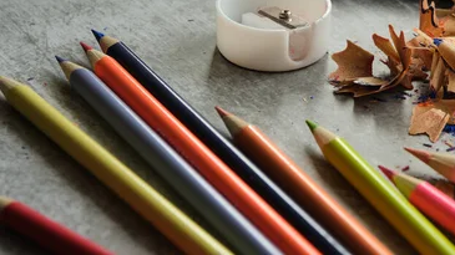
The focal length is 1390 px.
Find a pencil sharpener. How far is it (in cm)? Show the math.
Pixel: (273, 24)
Opposite edges: (217, 24), (330, 25)
Size in pixels = √((330 - 217)² + (25 - 24)²) = 113 px
Real size ≈ 3.4 cm
Depth = focal length × real size / size in pixels = 1390 × 3.4 / 113 = 41.8 cm
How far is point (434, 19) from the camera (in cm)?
41.5
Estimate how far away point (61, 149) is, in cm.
37.3
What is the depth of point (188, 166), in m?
0.358
